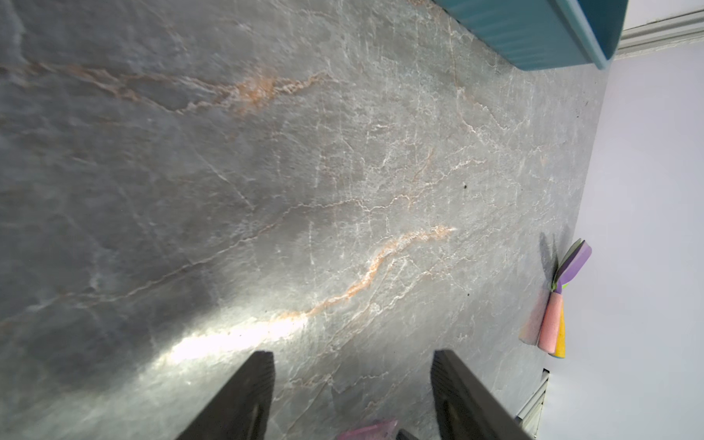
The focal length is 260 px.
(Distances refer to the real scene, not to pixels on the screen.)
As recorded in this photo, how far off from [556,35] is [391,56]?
0.118 meters

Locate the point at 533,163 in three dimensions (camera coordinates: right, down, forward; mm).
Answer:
(222, -66, 325)

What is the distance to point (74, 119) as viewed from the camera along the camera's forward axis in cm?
7.4

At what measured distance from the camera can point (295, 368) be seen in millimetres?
140

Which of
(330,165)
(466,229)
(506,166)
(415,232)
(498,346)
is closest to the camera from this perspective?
(330,165)

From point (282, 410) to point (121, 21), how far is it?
0.543 feet

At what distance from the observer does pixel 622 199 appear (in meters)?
0.530

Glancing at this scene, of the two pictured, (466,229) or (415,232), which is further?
(466,229)

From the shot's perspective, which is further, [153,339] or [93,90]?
[153,339]

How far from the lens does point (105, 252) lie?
0.273 ft

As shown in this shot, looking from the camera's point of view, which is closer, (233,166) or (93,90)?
(93,90)

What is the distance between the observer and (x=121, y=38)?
7.7 centimetres

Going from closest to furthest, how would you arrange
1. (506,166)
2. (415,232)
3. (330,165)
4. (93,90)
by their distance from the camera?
(93,90), (330,165), (415,232), (506,166)

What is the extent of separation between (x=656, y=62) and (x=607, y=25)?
0.515 m

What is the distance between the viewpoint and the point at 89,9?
72 millimetres

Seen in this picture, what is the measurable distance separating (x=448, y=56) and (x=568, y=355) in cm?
69.8

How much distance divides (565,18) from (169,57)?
203 millimetres

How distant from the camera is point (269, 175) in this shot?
0.113m

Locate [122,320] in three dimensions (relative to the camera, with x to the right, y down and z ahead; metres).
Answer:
(-0.079, 0.032, 0.089)

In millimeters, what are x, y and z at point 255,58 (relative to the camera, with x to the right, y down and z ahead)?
(-38, -60, 102)

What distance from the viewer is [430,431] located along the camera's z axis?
0.842 feet

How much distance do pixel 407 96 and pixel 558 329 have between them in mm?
527

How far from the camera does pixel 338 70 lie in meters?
0.126
